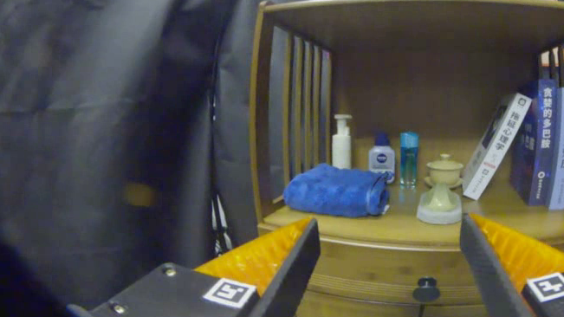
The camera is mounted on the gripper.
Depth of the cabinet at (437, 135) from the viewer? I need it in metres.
About 0.61 metres
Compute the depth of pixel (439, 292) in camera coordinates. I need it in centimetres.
About 33 centimetres
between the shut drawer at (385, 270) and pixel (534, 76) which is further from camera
Pixel (534, 76)
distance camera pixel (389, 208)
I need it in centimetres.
About 48 centimetres
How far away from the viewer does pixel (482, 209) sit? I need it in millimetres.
About 405 millimetres
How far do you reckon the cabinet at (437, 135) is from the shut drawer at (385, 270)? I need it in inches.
About 17 inches
